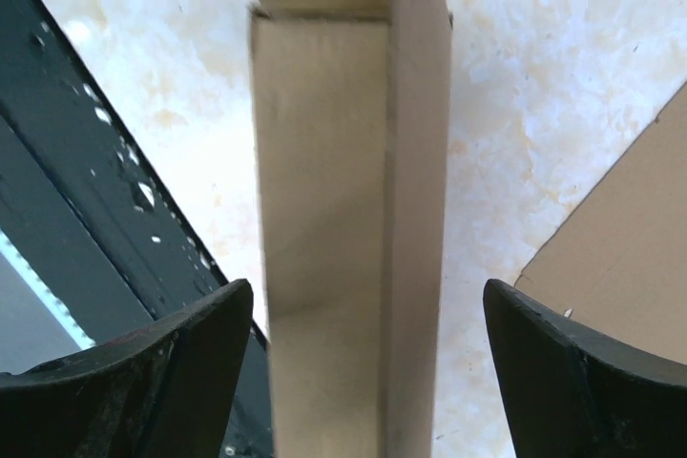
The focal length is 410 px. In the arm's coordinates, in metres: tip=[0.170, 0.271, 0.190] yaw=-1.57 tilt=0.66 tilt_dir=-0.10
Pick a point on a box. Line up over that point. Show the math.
Box: pixel (352, 56)
Spot straight below the gripper: (368, 288)
Gap right in the image ≈ -0.006 m
Gap up in the image ≈ 0.075 m
Image right, in the arm's axes = (cos(yaw), sin(yaw)) = (cos(-1.57), sin(-1.57)) = (0.001, -1.000)
Image up, in the arm's axes = (-sin(yaw), cos(yaw)) = (1.000, 0.001)
Move = gap right × image right + gap up × image up = -0.006 × (0.001, -1.000) + 0.075 × (1.000, 0.001) = (0.075, 0.006) m
New position = tip + move = (0.170, 0.271) + (0.075, 0.006) = (0.245, 0.277) m
Length of the move = √(0.075² + 0.006²) = 0.075 m
Already lined up (within 0.02 m)? 0.075 ≥ 0.02, so no
